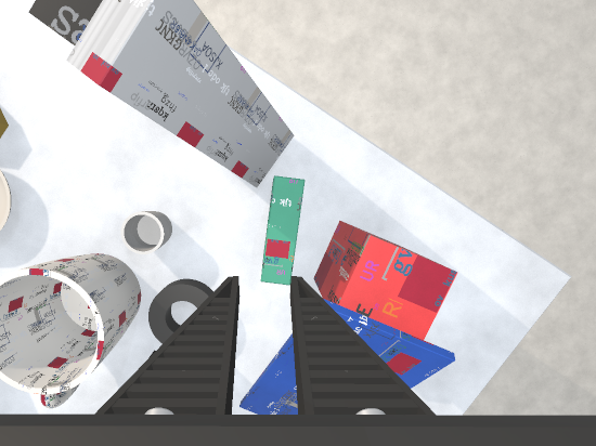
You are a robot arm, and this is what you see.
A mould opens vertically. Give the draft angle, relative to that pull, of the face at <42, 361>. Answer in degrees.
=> 3
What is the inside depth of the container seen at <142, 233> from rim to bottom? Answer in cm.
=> 2.7
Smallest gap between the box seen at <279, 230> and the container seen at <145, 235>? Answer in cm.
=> 8.4
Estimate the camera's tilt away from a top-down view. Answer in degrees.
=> 7
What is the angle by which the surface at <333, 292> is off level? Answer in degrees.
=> 90
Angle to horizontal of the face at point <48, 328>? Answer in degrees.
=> 85
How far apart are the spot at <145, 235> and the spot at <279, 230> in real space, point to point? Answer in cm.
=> 15.4
